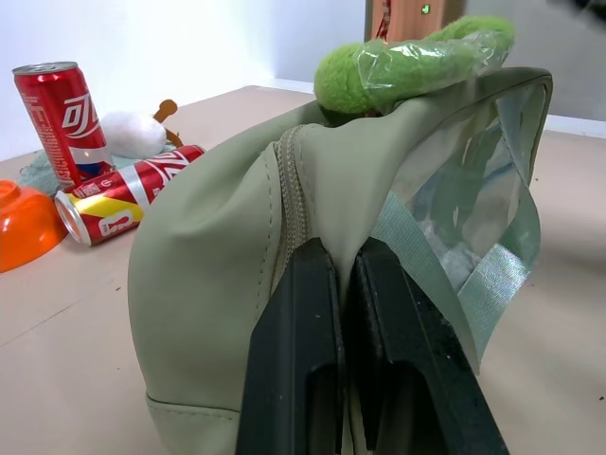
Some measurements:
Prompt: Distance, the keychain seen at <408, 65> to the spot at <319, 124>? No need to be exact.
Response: 3 centimetres.

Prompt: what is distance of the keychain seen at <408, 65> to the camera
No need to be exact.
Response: 11 centimetres.

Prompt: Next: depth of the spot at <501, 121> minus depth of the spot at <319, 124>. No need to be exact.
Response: 5 centimetres.

